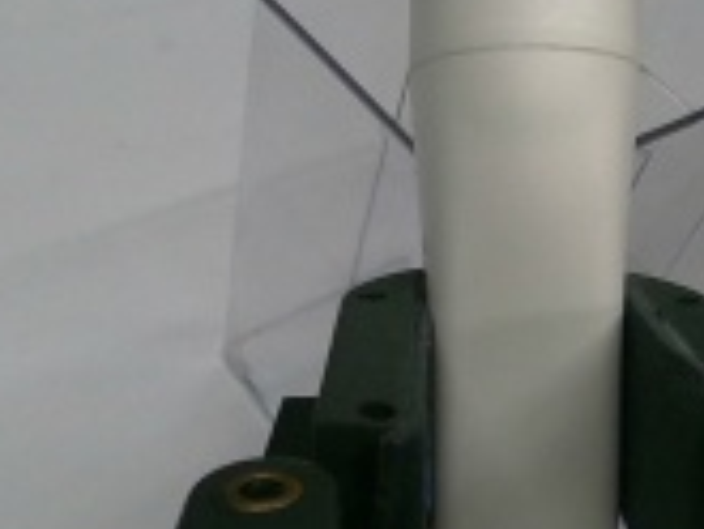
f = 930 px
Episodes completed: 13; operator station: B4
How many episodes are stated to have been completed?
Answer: 13 episodes
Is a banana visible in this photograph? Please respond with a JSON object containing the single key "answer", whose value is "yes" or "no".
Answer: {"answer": "no"}
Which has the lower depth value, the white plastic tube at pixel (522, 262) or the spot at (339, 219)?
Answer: The white plastic tube at pixel (522, 262)
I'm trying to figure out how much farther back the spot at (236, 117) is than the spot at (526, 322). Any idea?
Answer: 0.212m
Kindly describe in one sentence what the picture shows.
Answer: The picture shows a smooth white cylindrical object between two dark gripper parts, with a clear, angular container behind it on a pale surface.
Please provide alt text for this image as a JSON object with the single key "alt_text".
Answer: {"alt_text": "A white cylindrical object between dark gripper fingers, with a transparent container behind it."}
